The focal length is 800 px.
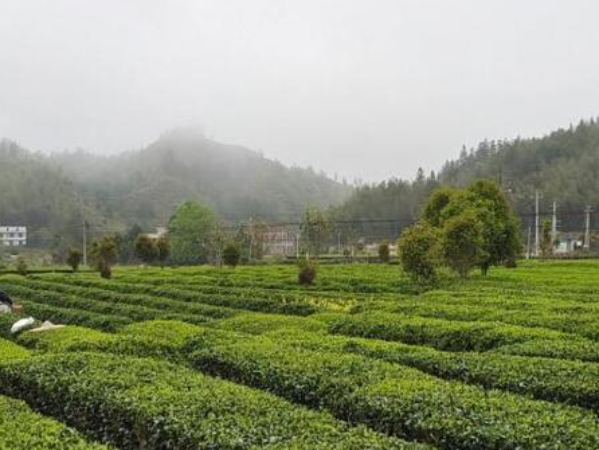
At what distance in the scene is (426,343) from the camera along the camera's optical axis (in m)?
16.3

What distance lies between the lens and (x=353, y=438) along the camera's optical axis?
277 inches

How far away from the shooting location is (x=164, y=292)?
33.3 m

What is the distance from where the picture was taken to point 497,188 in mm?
42127

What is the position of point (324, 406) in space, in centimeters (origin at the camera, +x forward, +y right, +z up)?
(1000, 32, -234)

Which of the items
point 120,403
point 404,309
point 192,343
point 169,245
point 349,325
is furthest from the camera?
point 169,245

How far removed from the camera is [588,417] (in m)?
7.83

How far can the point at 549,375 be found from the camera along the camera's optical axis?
10428 millimetres

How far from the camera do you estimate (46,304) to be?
32.5 metres

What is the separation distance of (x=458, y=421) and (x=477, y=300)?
15.1 metres

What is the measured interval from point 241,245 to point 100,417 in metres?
69.8

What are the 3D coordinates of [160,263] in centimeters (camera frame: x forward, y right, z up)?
(7433, -1257, -387)

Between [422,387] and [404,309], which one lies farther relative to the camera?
[404,309]

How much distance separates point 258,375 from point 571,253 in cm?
7160

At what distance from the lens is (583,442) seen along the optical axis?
6939 mm

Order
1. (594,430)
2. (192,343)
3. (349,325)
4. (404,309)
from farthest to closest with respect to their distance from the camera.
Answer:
(404,309), (349,325), (192,343), (594,430)

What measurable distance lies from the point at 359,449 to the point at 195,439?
1.74m

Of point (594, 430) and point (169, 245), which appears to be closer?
point (594, 430)

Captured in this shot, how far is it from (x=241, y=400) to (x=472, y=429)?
2.58 metres

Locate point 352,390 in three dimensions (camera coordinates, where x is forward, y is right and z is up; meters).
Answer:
(9.71, 0.66, -2.07)

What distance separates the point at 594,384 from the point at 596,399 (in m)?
0.28

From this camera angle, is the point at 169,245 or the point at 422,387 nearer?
the point at 422,387

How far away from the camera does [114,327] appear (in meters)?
23.8
